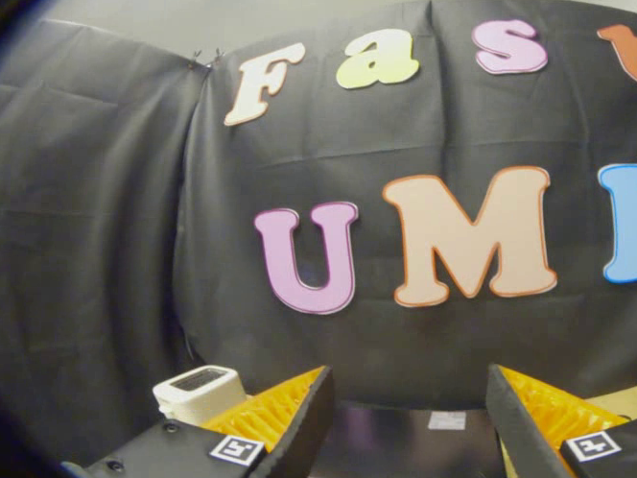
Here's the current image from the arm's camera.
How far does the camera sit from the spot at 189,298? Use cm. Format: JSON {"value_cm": 101.5}
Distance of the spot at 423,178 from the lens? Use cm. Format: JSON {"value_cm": 66.4}
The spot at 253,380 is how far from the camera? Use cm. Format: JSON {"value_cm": 90.8}
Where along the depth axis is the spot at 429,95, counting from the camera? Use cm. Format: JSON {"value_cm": 66.2}
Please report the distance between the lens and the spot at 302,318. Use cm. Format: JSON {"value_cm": 81.5}
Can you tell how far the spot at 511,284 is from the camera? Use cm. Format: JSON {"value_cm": 58.4}
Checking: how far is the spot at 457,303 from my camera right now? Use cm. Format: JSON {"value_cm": 63.9}
